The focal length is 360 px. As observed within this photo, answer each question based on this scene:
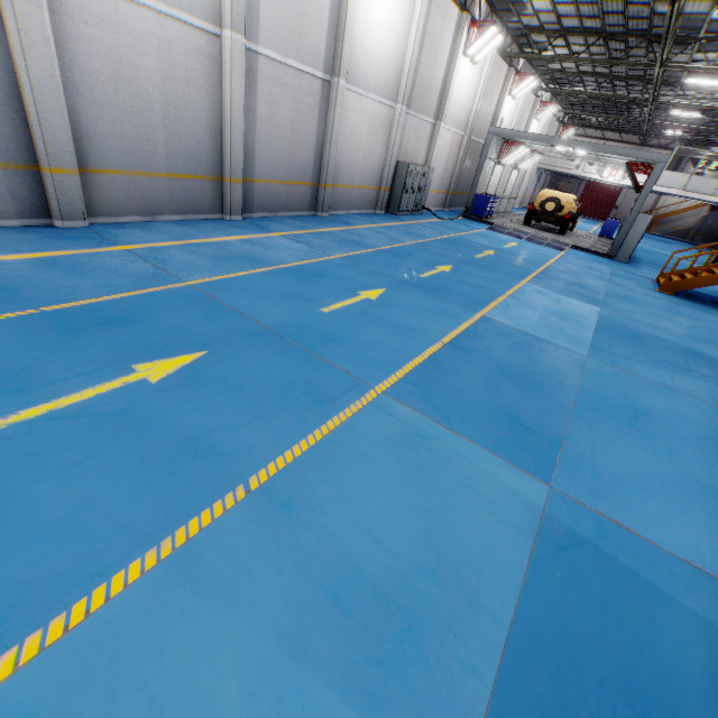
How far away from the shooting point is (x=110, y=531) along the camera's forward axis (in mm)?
2420

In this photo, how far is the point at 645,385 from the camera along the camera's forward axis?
5.95 m

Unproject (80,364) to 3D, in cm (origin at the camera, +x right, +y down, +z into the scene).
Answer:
(-296, 5, 381)

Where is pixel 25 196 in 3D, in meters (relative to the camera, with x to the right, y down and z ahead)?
(-6.27, -3.05, 6.75)

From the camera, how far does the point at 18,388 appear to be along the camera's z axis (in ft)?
11.0

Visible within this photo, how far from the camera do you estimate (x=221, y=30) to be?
323 inches

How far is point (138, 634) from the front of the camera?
1.98m

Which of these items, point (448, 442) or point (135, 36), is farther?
point (135, 36)

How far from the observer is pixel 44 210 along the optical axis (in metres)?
7.05

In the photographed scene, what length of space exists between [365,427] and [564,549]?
6.59 feet

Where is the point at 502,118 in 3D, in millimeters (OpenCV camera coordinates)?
(9450, -15899, 23719)

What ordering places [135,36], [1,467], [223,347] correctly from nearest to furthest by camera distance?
[1,467] < [223,347] < [135,36]

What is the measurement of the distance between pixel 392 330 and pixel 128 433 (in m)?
3.97

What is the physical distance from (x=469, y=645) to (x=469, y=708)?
304 millimetres

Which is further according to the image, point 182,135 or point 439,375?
point 182,135

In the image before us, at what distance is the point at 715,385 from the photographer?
6.50 meters

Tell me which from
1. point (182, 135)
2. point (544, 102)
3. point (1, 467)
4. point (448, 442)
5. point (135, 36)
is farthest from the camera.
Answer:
point (544, 102)

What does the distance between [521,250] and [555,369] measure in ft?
35.4

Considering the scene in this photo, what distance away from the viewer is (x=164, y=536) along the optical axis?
2.45 m

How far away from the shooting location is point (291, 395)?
401 cm

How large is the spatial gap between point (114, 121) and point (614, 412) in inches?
413

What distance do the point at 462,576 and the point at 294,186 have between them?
480 inches

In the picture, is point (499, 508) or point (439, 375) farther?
point (439, 375)
